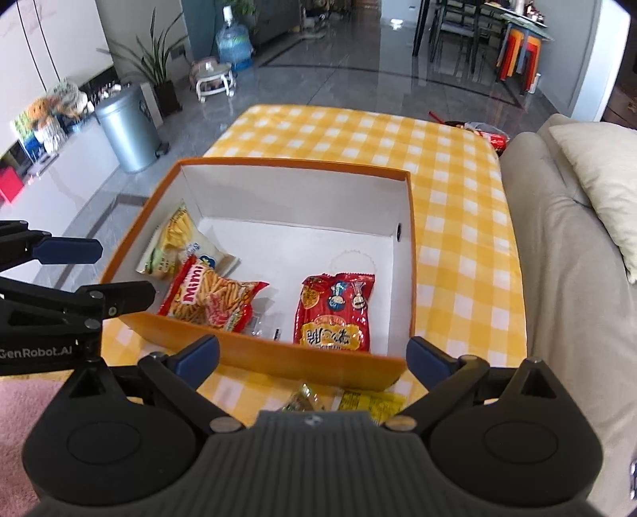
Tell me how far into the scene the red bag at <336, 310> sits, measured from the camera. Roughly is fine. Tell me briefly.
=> The red bag at <336, 310> sits about 31 cm away.
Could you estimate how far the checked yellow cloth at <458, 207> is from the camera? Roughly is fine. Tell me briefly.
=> Looks like 42 cm.
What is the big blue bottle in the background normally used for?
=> Holding drinking water
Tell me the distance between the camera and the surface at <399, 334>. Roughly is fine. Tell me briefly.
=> 25 cm.
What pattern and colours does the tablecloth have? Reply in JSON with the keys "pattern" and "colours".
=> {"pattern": "checked", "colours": ["yellow", "white"]}
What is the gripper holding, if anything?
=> Nothing
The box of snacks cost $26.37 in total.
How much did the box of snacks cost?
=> $26.37
